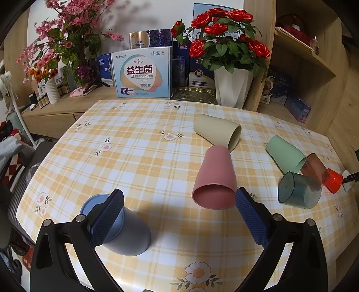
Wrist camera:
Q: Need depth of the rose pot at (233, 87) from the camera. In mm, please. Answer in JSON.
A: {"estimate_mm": 447}
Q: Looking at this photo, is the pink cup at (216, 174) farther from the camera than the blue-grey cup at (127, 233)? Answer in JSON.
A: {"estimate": true}
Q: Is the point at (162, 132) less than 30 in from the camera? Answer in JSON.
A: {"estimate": true}
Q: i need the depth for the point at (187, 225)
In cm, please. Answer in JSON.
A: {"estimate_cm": 19.8}
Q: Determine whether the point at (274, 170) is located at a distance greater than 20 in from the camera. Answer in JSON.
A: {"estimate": false}
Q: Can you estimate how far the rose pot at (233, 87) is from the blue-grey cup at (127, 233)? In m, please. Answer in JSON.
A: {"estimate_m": 0.521}
